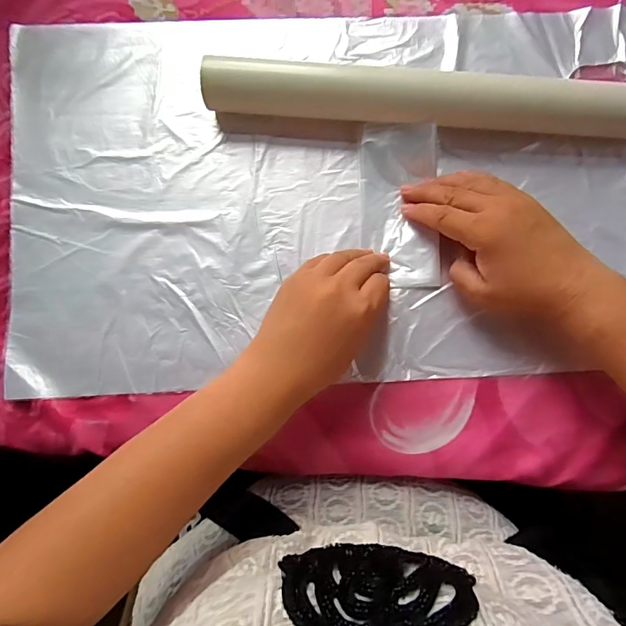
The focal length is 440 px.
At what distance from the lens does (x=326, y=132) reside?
14.01 inches

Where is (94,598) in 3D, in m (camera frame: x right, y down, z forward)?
(-0.118, 0.157, 0.255)

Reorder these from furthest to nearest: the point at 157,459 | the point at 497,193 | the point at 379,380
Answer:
the point at 379,380 → the point at 497,193 → the point at 157,459

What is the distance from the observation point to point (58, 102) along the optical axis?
1.194 ft

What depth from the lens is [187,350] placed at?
0.347m

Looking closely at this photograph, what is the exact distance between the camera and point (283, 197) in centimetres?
35.2

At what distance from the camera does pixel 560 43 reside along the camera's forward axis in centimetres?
34.7

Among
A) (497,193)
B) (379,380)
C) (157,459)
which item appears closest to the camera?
(157,459)

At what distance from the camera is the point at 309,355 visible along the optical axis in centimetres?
27.3

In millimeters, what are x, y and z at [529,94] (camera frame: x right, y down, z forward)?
(164, -165, 313)

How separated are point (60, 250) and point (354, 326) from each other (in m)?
0.244

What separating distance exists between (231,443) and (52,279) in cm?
20.2

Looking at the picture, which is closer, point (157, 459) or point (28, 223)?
point (157, 459)

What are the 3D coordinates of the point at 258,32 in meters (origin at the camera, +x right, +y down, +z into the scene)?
(-0.044, -0.233, 0.363)

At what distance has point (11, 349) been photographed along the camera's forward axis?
13.98 inches

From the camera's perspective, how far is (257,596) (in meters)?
0.220

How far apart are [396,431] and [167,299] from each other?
0.671 feet

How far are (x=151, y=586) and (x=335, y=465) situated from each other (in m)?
0.189

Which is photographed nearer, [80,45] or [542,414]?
[542,414]

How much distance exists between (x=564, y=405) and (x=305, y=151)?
28.7cm

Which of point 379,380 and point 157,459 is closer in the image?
point 157,459

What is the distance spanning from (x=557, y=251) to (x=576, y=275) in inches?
0.80

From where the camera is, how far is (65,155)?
0.361 meters
